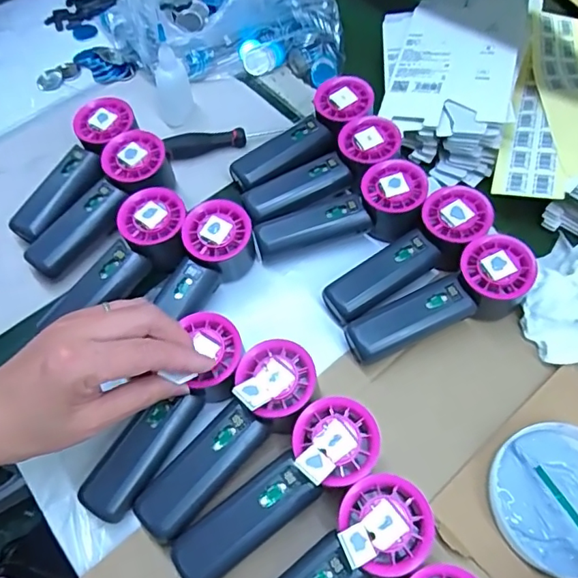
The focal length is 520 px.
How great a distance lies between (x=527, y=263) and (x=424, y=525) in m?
0.216

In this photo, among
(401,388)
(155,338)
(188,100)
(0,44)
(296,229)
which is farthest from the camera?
(0,44)

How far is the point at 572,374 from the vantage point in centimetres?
41.8

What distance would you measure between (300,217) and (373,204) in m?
0.065

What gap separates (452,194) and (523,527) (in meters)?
0.262

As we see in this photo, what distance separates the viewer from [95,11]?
2.175 feet

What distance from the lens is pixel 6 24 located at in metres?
0.659

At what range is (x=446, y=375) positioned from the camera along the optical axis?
42.6 centimetres

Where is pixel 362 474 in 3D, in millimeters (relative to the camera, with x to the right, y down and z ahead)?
(47, 119, 336)

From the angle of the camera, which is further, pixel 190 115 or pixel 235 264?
pixel 190 115

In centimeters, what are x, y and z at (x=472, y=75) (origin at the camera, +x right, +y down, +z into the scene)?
(18.6, -21.7, 53.2)

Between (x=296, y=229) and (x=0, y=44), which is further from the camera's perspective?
(x=0, y=44)

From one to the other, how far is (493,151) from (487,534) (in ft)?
1.148

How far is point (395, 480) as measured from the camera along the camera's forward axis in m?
0.333

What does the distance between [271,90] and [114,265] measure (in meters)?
0.300

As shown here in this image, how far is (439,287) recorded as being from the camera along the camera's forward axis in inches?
16.53

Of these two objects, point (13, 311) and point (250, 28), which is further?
point (250, 28)

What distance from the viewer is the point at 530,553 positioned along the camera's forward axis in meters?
0.353

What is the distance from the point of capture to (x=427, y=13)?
616mm

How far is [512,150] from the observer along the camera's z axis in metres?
0.512

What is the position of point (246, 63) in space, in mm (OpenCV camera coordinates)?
(-49, -262, 606)

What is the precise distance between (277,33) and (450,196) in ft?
1.001

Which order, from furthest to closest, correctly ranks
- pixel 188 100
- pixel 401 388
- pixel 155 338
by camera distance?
pixel 188 100, pixel 401 388, pixel 155 338
